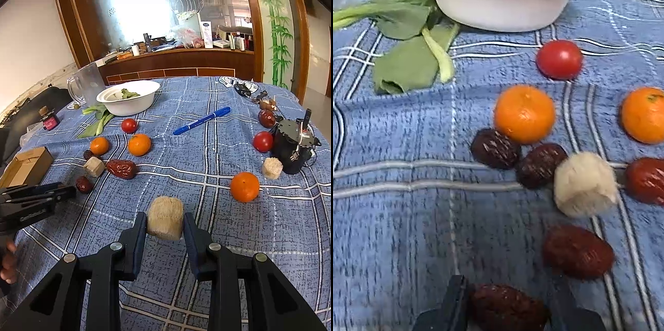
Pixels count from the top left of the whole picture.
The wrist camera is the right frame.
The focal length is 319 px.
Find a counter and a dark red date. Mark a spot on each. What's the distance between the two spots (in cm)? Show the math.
Counter: pixel (355, 225), depth ≈ 14.4 cm
Dark red date: pixel (509, 311), depth ≈ 10.6 cm
Gap in the image plane ≈ 8.0 cm
Depth gap = 14.4 - 10.6 = 3.8 cm
Total distance = sqrt(gap in the image plane^2 + depth gap^2) = sqrt(8.0^2 + 3.8^2) = 8.9 cm
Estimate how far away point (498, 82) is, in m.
0.20
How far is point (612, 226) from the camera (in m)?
0.15
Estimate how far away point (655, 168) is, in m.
0.15
